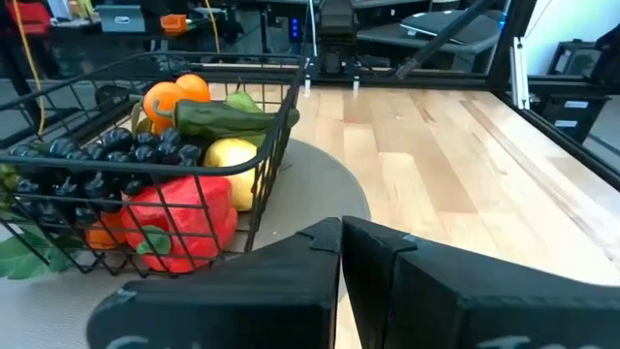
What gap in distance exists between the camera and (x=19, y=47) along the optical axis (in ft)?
7.239

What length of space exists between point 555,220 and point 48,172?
0.469 m

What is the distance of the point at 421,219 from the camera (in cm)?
33.2

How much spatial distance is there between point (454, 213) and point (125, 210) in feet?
1.040

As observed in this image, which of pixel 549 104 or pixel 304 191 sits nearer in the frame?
pixel 304 191

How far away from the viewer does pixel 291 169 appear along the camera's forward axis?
409 mm

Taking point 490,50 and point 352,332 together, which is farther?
point 490,50

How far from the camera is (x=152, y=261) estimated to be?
256mm

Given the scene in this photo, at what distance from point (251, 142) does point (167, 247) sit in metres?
0.136

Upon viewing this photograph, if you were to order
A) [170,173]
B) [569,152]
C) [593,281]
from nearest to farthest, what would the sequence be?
[170,173] < [593,281] < [569,152]

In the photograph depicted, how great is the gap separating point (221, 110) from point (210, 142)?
3.5cm

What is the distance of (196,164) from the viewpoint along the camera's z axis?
0.279 m

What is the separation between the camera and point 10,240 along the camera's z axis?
244 millimetres

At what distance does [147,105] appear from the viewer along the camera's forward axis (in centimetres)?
31.4

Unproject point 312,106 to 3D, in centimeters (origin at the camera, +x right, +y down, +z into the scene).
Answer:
(0.0, -13.6, 60.9)

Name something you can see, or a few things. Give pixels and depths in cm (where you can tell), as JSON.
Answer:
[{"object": "cucumber", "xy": [218, 119], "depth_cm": 30.8}, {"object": "red pepper", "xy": [179, 218]}, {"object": "lemon", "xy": [233, 160]}]

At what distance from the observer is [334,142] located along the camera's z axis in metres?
0.481

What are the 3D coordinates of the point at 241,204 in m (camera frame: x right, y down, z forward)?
(-0.070, 0.027, 0.311)
